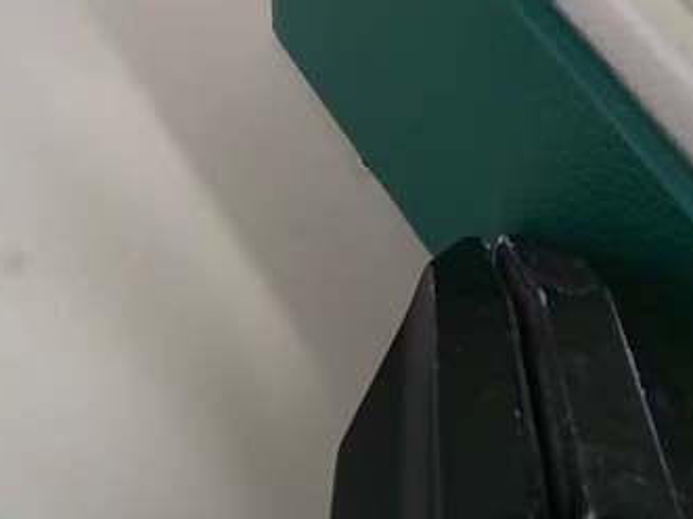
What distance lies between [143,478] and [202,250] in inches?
1.33

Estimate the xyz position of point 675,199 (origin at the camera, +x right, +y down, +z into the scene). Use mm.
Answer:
(29, -5, 70)

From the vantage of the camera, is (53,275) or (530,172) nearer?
(530,172)

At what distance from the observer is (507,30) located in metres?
0.079

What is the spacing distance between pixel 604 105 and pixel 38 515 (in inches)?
3.45

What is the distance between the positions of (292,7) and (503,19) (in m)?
0.059

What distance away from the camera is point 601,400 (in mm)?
64

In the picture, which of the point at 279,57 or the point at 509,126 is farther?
the point at 279,57

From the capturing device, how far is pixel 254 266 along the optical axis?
5.06 inches

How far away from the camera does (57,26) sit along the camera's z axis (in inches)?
5.63

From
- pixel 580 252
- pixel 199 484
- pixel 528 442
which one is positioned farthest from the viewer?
pixel 199 484

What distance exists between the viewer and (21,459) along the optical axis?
11.5cm

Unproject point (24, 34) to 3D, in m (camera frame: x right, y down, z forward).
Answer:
(-0.054, -0.038, 0.142)

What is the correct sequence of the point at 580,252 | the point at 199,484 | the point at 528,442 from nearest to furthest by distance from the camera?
the point at 528,442
the point at 580,252
the point at 199,484

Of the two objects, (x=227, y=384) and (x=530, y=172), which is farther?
(x=227, y=384)

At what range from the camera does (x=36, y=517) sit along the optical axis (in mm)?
112

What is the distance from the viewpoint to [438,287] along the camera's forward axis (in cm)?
7.6

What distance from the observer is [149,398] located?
120 millimetres

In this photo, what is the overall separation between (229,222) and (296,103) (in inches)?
0.95

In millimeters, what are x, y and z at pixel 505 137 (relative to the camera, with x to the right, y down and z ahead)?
(17, -13, 88)

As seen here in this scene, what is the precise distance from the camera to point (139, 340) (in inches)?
4.84
